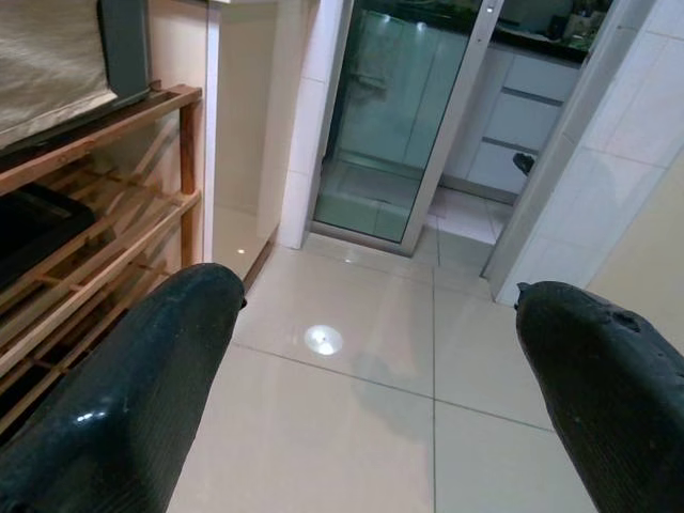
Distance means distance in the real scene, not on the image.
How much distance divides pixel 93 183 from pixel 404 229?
961 millimetres

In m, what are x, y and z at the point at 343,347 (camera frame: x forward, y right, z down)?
(1.088, 0.016, 0.244)

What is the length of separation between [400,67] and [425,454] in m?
1.005

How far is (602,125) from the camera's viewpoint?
1044 mm

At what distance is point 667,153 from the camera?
104.4 centimetres

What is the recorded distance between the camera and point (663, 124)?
101.6 cm

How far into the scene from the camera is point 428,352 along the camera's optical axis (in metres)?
1.131

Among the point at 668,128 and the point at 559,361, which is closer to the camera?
the point at 559,361

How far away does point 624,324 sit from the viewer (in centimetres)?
7.2

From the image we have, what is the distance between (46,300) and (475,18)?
1148 millimetres

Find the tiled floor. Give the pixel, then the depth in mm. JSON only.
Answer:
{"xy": [353, 429], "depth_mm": 917}

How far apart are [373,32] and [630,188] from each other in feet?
2.611

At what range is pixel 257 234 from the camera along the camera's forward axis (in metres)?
1.119

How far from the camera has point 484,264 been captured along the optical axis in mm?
1522

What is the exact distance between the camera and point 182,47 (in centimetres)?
66.3

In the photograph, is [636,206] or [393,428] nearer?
[393,428]

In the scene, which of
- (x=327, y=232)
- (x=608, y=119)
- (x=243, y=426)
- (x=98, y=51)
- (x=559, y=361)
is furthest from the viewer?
(x=327, y=232)

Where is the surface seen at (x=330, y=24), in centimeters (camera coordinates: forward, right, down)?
(104.9, -1.5, -54.9)
